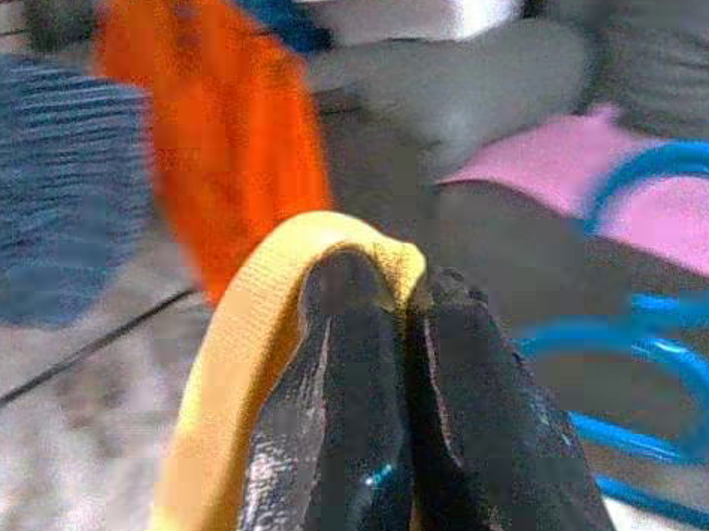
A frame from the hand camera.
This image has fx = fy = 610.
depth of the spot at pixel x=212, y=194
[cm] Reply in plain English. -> Estimated at 94.0cm.
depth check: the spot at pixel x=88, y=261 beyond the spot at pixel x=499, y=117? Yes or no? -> No.
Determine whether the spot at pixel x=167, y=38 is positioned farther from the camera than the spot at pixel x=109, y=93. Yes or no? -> Yes.
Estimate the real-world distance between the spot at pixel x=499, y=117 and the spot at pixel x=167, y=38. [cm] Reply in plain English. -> Straight line: 53.3cm.
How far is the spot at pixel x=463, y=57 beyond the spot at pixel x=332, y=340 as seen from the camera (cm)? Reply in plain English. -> Something like 94.7cm.
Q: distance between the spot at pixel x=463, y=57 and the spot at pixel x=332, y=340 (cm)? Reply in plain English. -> 103.3cm or so.
